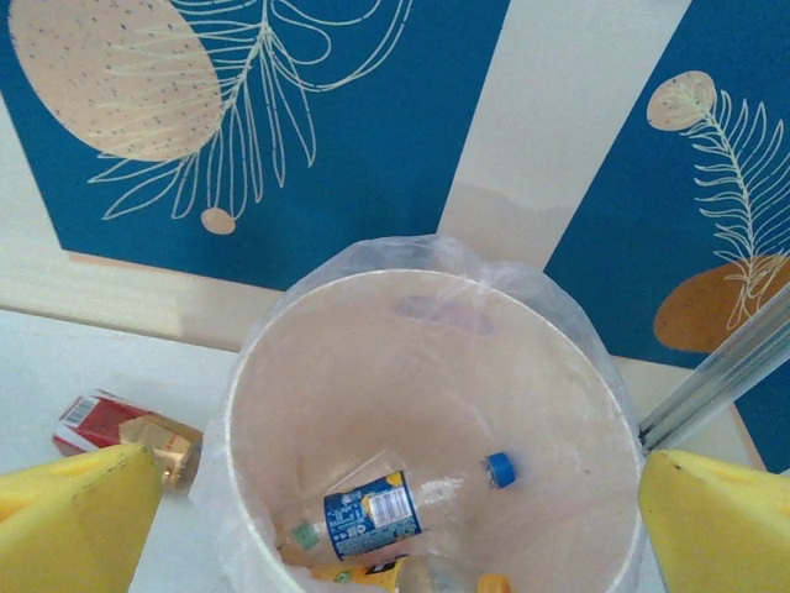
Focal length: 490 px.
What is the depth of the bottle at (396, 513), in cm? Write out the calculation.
Actual size ≈ 5.3 cm
Edge pixels: (385, 476), (404, 537)
Size in pixels = sqrt((404 - 385)^2 + (537 - 476)^2) = 64 px
Depth = focal length * actual size / size in pixels = 490 * 5.3 / 64 = 40.6 cm
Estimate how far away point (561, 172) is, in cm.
44.1
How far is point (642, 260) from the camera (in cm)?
50.3
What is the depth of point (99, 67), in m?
0.408
